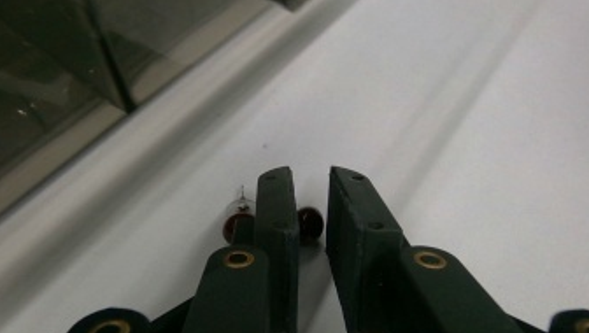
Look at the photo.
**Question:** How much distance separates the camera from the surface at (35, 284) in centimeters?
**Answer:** 10.6cm

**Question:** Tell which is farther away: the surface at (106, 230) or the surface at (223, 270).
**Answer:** The surface at (106, 230)

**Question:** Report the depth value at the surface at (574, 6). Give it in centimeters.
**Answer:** 18.8cm

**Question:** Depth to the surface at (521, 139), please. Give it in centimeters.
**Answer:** 14.4cm

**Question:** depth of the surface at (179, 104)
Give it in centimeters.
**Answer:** 14.5cm

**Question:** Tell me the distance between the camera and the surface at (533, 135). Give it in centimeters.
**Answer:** 14.6cm

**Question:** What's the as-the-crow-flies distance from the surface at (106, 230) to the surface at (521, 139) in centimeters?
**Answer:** 14.9cm

